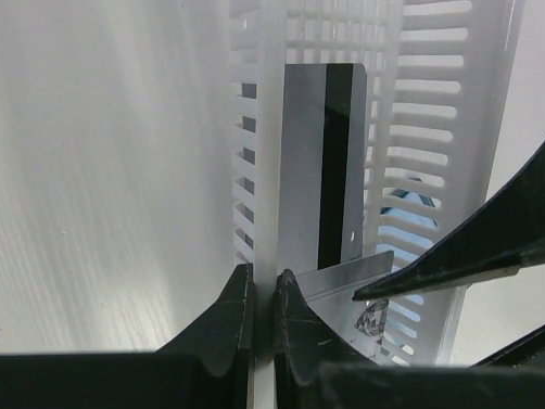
> Checking: how far is point 498,27 from my camera right now? Reply in plain English.
The picture puts point 498,27 at a depth of 15.7 cm.
> Point 329,375 is less than 2 cm from camera, true?
no
> Now find how far point 194,306 is from point 359,330. Reply in plain English.
From point 359,330 to point 194,306 it is 10.7 cm.
